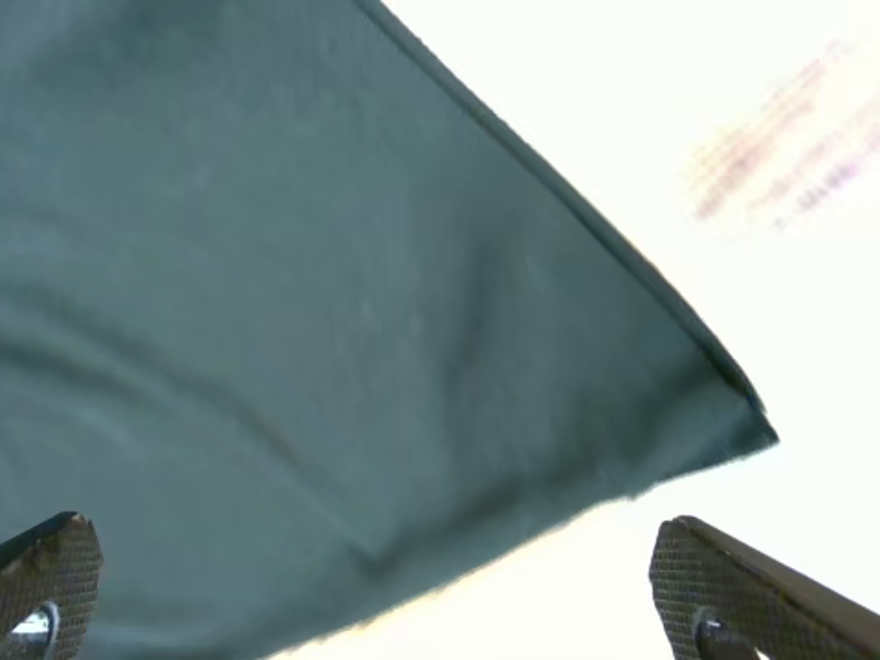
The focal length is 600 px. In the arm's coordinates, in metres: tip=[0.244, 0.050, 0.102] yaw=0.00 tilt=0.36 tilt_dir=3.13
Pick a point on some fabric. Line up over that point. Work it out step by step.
Fabric: at (219, 305)
Going straight down, the gripper lands at: (500, 297)
Offset right in the image ≈ -0.111 m
Offset up in the image ≈ -0.020 m
Image right, in the arm's axes = (cos(yaw), sin(yaw)) = (cos(0.00), sin(0.00)) = (1.000, 0.000)
Image up, in the arm's axes = (-sin(yaw), cos(yaw)) = (0.000, 1.000)
Move = offset right × image right + offset up × image up = -0.111 × (1.000, 0.000) + (-0.020) × (0.000, 1.000) = (-0.111, -0.020) m
Target = tip + move = (0.244, 0.050) + (-0.111, -0.020) = (0.133, 0.030) m
Distance to move = √((-0.111)² + (-0.020)²) = 0.113 m
Lined up already (within 0.02 m)? 0.113 ≥ 0.02, so no
